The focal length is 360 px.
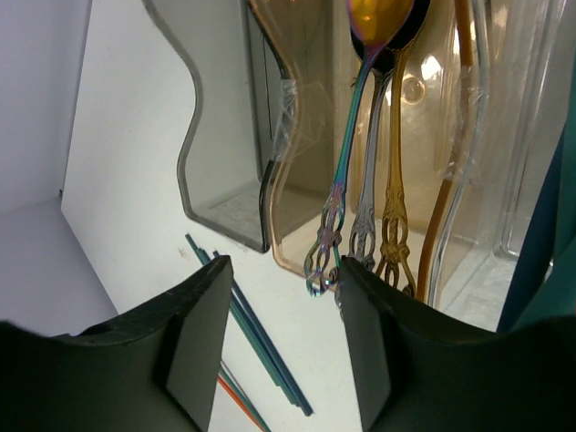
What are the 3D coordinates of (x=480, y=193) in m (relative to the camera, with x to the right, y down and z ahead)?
(0.088, -0.010, 0.165)

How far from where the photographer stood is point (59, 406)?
0.045m

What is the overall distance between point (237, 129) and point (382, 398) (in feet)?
0.660

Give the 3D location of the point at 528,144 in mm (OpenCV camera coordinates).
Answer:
(97, -29, 145)

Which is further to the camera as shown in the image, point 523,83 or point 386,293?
point 523,83

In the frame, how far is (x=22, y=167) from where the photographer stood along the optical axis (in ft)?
2.007

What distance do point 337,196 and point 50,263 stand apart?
33.08 inches

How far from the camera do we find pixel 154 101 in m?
0.340

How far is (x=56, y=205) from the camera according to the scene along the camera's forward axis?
82.9 cm

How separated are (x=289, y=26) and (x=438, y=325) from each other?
0.448 ft

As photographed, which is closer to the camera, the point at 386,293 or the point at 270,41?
the point at 386,293

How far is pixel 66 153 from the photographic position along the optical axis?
64.6 cm

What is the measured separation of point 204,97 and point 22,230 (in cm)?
77.6

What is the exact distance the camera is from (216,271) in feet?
0.403

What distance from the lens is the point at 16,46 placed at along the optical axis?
1.259 ft

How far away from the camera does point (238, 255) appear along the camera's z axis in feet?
1.108

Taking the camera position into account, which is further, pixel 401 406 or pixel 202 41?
pixel 202 41
